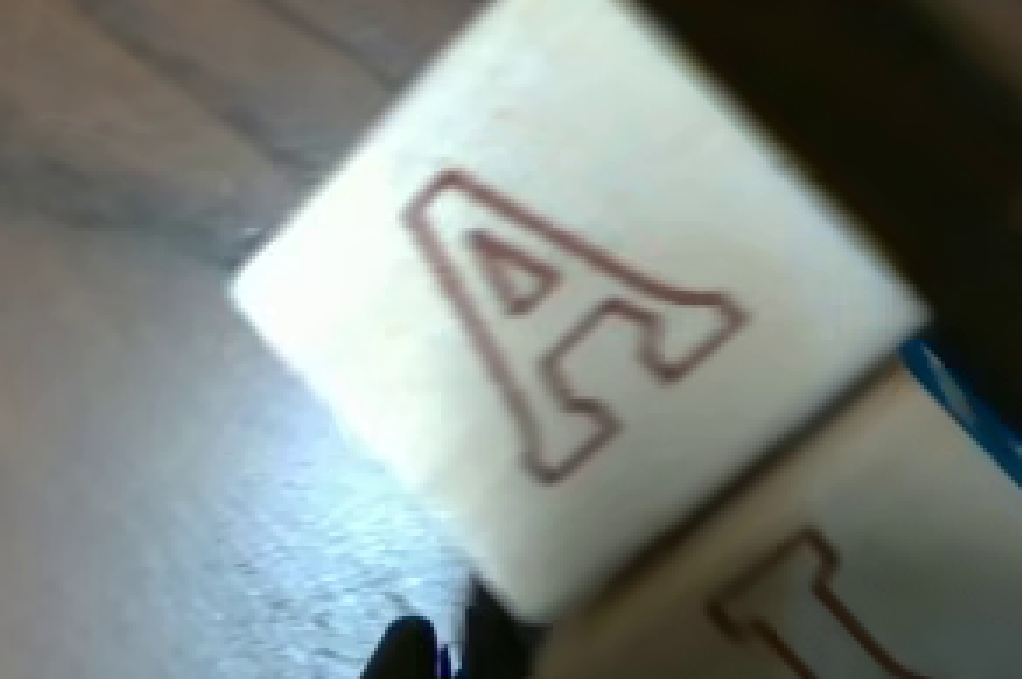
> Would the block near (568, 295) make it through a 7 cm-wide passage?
yep
